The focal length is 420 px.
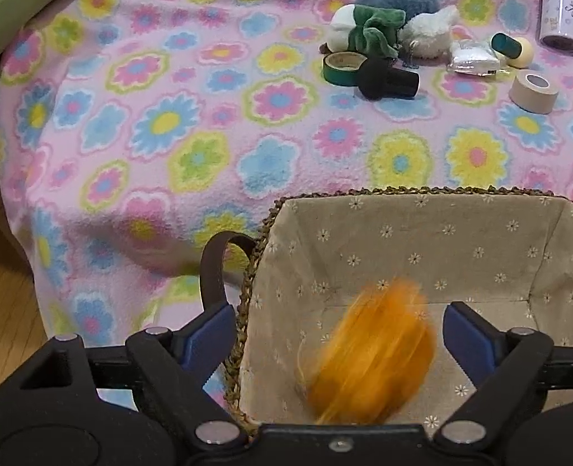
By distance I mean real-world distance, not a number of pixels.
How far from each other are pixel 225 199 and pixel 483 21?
43.0 cm

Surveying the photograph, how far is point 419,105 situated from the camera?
0.353m

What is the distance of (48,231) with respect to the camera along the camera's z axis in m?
0.321

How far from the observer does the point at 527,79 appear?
33.8 cm

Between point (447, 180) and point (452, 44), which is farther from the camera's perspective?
point (452, 44)

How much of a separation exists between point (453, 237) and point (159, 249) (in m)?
0.226

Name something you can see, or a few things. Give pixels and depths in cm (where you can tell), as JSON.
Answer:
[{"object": "orange ball", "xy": [371, 367]}, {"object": "plush toys", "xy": [427, 32], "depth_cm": 37.5}, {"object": "tape roll", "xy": [532, 88], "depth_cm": 32.9}, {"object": "basket", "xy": [409, 196], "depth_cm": 28.2}, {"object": "blanket", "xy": [238, 138], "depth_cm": 33.3}]

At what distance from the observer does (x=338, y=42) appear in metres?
0.395

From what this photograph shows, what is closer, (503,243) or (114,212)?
(503,243)

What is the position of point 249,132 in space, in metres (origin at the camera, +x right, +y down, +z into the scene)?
(-0.031, -0.082, 0.337)

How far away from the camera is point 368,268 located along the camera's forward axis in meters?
0.309

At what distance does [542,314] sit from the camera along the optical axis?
276 millimetres

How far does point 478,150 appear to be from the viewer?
11.92 inches

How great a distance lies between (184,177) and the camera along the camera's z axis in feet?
1.041

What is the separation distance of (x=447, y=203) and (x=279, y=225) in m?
0.119

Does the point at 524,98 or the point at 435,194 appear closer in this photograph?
the point at 435,194

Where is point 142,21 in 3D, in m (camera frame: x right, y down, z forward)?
(-0.189, -0.260, 0.457)

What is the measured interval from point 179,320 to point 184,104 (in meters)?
0.192
